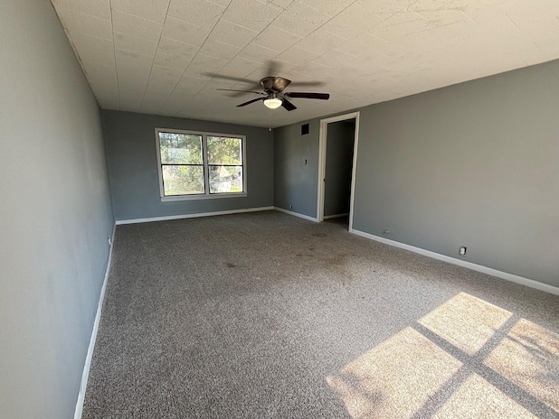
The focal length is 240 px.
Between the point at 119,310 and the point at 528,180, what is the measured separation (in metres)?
4.36

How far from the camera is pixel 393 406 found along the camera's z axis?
1348 mm

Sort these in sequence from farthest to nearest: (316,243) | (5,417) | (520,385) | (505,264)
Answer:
(316,243)
(505,264)
(520,385)
(5,417)

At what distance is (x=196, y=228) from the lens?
16.3 feet

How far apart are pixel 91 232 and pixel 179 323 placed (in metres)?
1.22

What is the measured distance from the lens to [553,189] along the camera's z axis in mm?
2505

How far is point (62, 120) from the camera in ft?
5.56

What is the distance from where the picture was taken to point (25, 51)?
1119mm

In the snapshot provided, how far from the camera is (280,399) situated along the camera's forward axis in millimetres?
1375

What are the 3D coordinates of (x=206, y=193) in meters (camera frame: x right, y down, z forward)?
(-1.84, -0.40, 6.14)

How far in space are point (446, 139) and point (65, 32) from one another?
421 centimetres

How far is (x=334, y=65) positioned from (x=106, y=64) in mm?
2451

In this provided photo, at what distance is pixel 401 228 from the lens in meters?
3.95

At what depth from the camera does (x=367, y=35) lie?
202 cm

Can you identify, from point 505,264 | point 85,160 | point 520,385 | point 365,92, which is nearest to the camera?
point 520,385

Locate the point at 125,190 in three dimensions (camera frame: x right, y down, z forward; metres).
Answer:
(-3.32, -0.40, 5.21)

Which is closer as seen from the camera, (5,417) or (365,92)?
(5,417)

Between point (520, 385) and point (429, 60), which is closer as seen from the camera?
point (520, 385)

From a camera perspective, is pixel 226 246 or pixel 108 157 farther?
pixel 108 157

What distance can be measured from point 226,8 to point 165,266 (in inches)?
110

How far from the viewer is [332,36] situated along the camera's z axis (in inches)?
80.3

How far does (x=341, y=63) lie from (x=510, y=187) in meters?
2.37

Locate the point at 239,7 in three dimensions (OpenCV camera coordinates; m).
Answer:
(-0.28, -1.39, 1.68)
